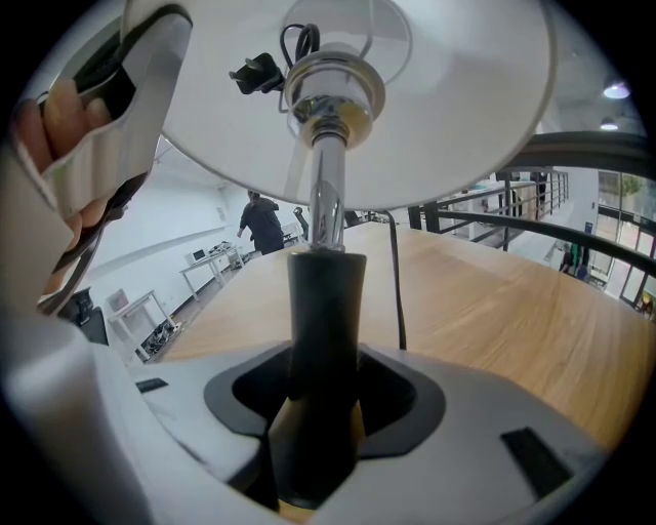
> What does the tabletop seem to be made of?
Light-coloured wood
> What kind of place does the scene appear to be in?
It appears to be a bright indoor workspace with white walls and desks.
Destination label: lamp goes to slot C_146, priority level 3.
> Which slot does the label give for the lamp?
The label gives slot C_146.
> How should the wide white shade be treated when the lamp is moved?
Gently, without squeezing or denting it
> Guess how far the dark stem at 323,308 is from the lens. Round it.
7 cm.
